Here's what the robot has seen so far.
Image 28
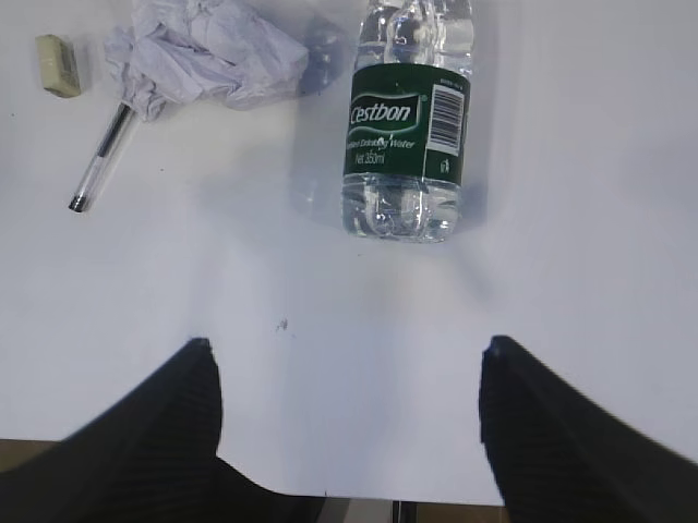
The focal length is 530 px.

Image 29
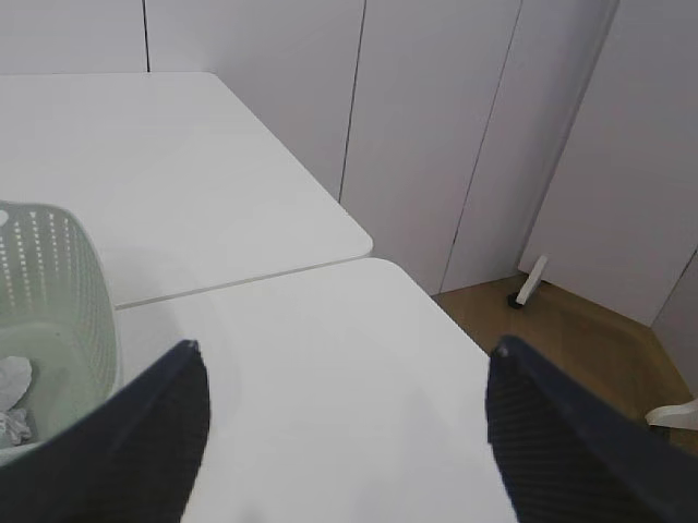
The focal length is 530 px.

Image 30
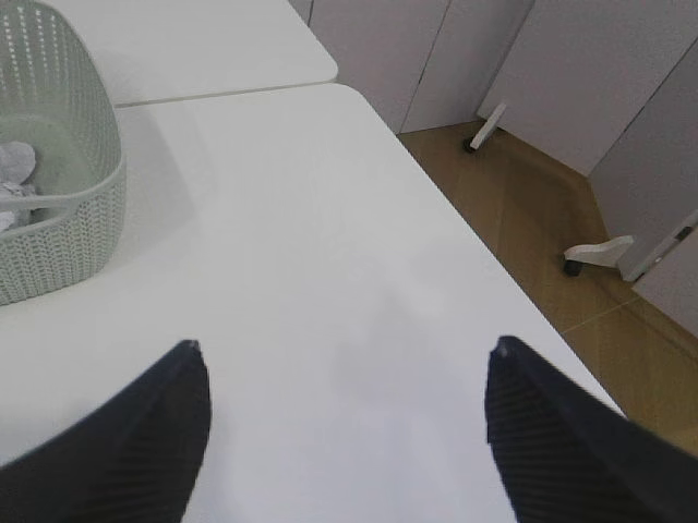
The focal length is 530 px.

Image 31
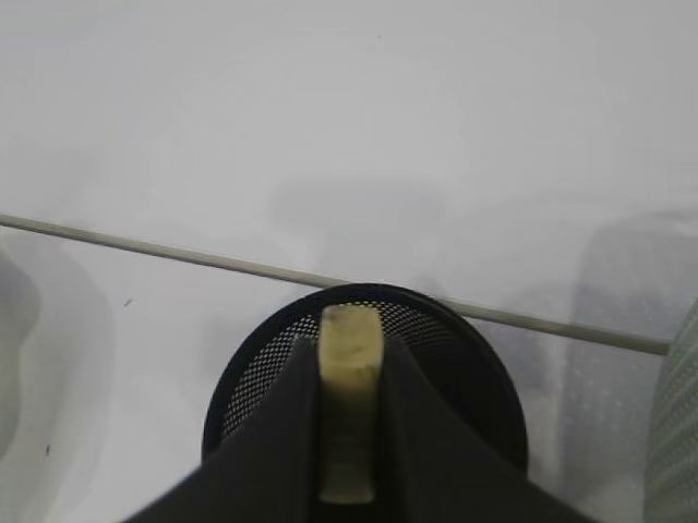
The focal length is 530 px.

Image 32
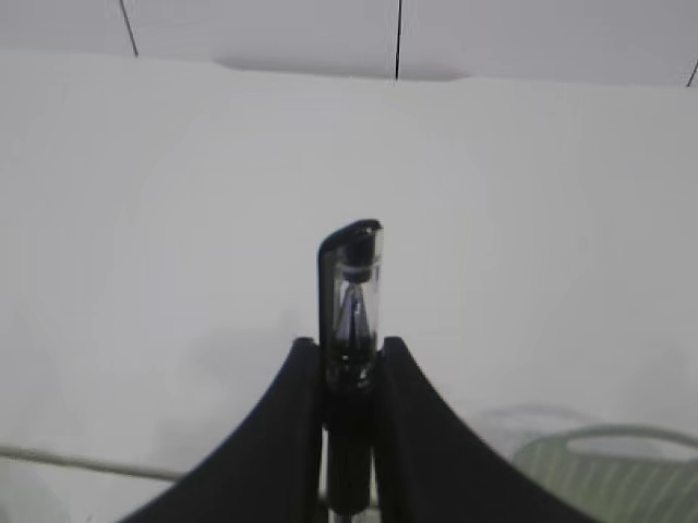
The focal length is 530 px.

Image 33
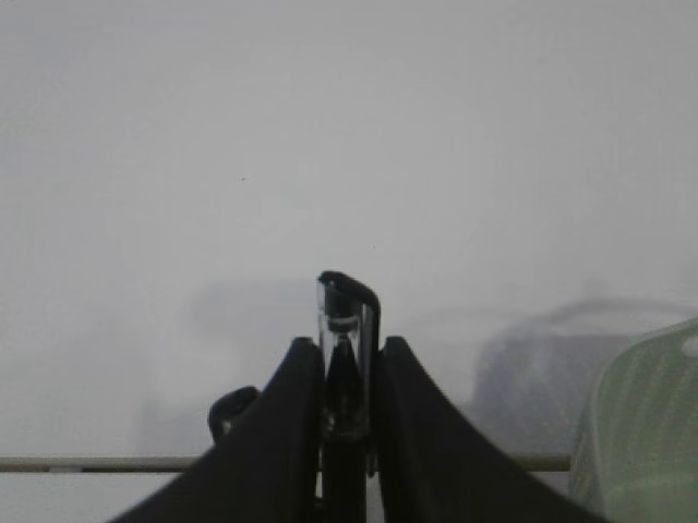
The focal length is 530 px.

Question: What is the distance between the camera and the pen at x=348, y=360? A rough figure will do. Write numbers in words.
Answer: Four inches

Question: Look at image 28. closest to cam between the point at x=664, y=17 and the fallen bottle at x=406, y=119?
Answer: The fallen bottle at x=406, y=119

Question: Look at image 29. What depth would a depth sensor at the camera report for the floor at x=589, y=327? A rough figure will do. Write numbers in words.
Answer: Sixty-two inches

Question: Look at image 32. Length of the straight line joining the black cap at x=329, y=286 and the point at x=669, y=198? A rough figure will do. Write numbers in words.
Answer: Twenty-two inches

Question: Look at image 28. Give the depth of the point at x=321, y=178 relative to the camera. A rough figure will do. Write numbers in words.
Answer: Thirteen inches

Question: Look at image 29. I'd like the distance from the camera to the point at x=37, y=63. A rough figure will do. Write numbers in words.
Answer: Thirty-three inches

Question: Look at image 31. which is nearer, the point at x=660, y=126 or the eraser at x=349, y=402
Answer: The eraser at x=349, y=402

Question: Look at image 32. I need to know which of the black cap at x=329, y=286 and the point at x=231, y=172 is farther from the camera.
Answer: The point at x=231, y=172

